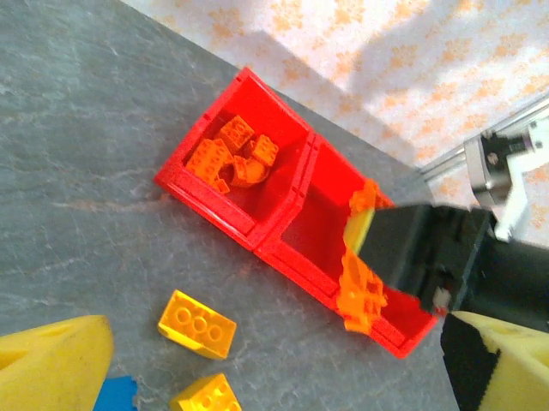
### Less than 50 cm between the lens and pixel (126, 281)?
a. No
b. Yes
b

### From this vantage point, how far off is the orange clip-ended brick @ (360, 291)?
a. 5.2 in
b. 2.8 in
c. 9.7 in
c

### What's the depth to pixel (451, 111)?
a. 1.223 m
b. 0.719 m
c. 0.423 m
b

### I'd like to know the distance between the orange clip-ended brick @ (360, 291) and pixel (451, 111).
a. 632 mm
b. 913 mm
a

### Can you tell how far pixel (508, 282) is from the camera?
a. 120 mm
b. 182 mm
b

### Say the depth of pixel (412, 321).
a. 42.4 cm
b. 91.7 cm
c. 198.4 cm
a

